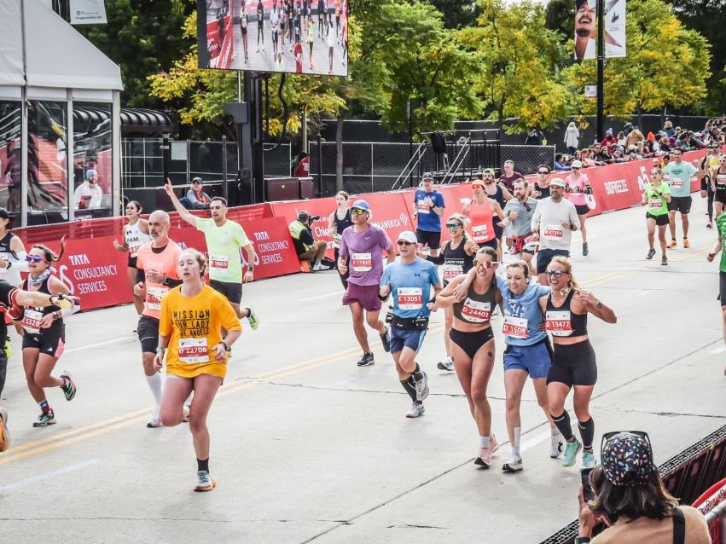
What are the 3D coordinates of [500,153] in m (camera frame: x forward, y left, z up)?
(42.07, -5.01, 4.31)

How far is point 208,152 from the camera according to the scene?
4299cm

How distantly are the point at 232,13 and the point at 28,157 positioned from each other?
19.7 feet

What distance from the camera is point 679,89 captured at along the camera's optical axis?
5930 centimetres

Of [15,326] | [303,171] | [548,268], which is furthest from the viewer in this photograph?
[303,171]

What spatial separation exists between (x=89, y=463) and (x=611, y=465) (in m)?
6.45

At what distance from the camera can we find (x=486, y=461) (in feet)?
32.3

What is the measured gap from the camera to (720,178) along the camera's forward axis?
80.0ft

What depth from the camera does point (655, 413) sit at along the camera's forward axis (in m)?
11.6

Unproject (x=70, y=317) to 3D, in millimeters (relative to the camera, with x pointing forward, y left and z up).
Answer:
(18878, 4811, -751)

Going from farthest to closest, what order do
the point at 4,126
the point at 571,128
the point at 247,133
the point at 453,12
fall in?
the point at 453,12
the point at 571,128
the point at 247,133
the point at 4,126

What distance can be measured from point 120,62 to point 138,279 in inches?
1478

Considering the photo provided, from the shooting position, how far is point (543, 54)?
52.7 metres

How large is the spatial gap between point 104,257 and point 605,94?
1591 inches

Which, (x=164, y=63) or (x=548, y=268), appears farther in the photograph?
(x=164, y=63)

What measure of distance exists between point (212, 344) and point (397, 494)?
6.22 ft

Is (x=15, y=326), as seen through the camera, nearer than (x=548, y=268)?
No

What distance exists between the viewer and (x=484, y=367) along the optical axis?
32.3 ft

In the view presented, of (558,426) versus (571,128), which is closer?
(558,426)

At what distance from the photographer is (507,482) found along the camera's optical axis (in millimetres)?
9422

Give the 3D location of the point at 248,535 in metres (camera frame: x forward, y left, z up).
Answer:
(8.19, 0.81, -1.87)

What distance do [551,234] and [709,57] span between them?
5097cm

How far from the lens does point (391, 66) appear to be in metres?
43.8
